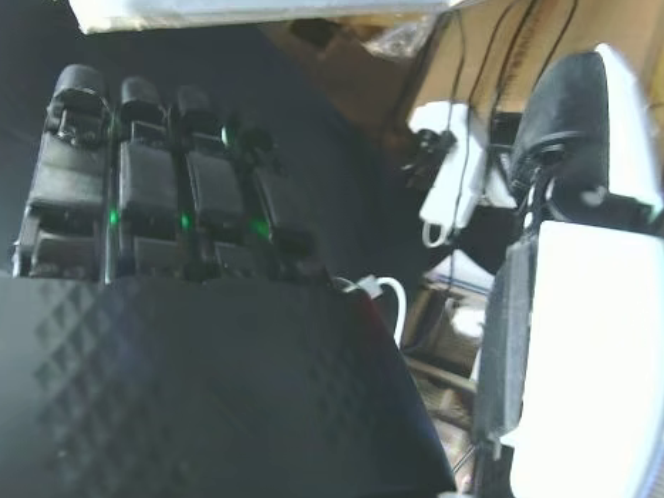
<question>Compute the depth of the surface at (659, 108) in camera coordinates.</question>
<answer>about 0.583 metres</answer>
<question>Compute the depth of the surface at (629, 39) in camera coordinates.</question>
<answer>about 0.566 metres</answer>
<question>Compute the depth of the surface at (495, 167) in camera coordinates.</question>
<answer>about 0.726 metres</answer>
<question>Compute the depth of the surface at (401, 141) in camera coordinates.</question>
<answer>about 0.802 metres</answer>
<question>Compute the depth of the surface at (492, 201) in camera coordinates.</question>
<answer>about 0.827 metres</answer>
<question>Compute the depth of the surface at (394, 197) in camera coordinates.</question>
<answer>about 0.918 metres</answer>
